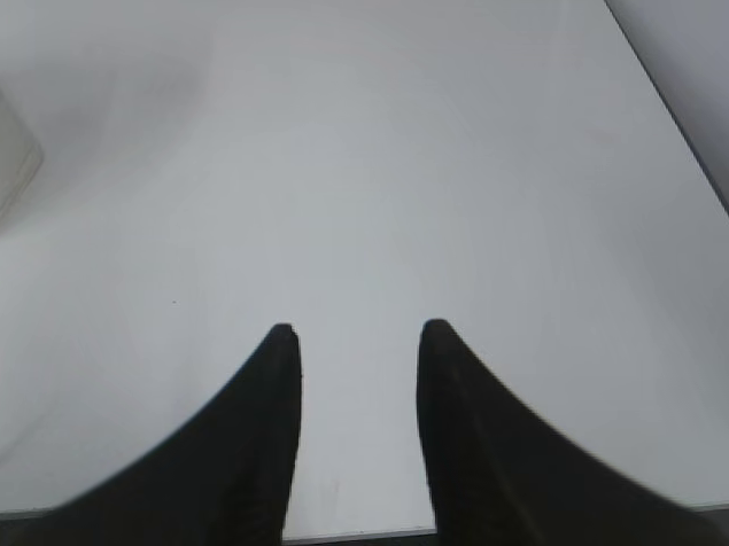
Q1. Does the spot at [530, 277] appear deeper in the image than the spot at [261, 525]? Return a boolean.
A1. true

Q2. Length of the straight line joining the spot at [261, 525] and the spot at [372, 23]?
A2. approx. 0.537 metres

Q3. How far apart are the spot at [237, 325] and the spot at [189, 80] in real space, point to point?
A3. approx. 0.263 metres

Q4. distance between the spot at [700, 65] and the spot at [530, 277]?
A4. approx. 0.247 metres

Q5. Estimate the distance between the camera and the spot at [237, 325].
A5. approx. 0.369 metres

Q6. Nearer to camera: the spot at [372, 23], or the spot at [501, 405]?
A6. the spot at [501, 405]

Q7. Let me know the depth of the spot at [189, 80].
A7. approx. 0.509 metres

